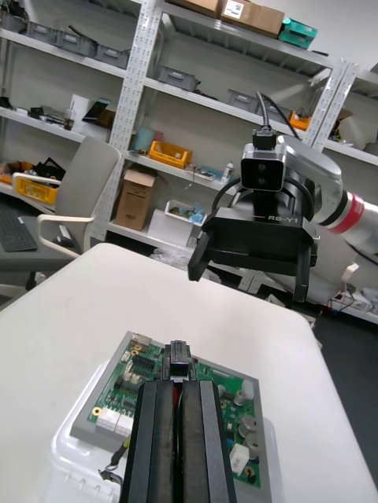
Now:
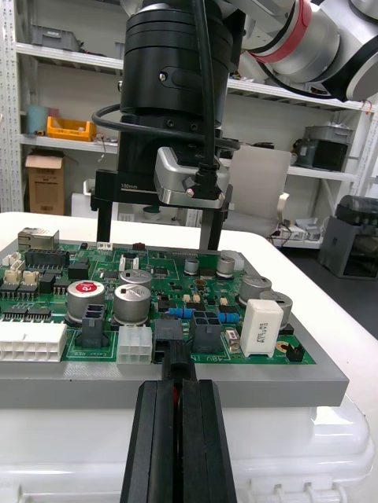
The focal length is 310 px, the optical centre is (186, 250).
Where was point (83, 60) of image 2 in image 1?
[196, 99]
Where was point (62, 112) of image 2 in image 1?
[165, 136]
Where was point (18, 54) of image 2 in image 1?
[144, 86]
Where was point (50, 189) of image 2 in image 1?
[138, 201]
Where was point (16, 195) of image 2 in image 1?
[109, 200]
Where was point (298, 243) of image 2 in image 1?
[359, 313]
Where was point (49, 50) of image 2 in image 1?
[170, 87]
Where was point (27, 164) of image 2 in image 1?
[125, 177]
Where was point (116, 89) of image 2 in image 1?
[219, 126]
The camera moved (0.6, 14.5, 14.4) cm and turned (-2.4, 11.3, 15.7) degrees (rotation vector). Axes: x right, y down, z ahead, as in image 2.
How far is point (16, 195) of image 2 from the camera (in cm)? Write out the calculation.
Match in image 1: (109, 200)
Lens distortion: small
With the camera's turn undone = (109, 200) rotated by (2.4, -11.3, -15.7) degrees = (26, 216)
Disparity in y = 216 - 195 = 21 px
Pixels from centre = 216 - 250 = -34 px
Depth = (focal length × move down - pixels from centre × move ahead) / disparity = (310 × 14.5 - (-34) × 14.4) / 21 = (4495 - (-489.6)) / 21 = 4984.6 / 21 = 237.4 cm
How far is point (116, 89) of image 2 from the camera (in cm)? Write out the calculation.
Match in image 1: (219, 126)
Lens distortion: small
With the camera's turn undone = (219, 126) rotated by (2.4, -11.3, -15.7) degrees = (121, 114)
Disparity in y = 114 - 89 = 25 px
Pixels from centre = 114 - 250 = -136 px
Depth = (focal length × move down - pixels from centre × move ahead) / disparity = (310 × 14.5 - (-136) × 14.4) / 25 = (4495 - (-1958.4)) / 25 = 6453.4 / 25 = 258.1 cm
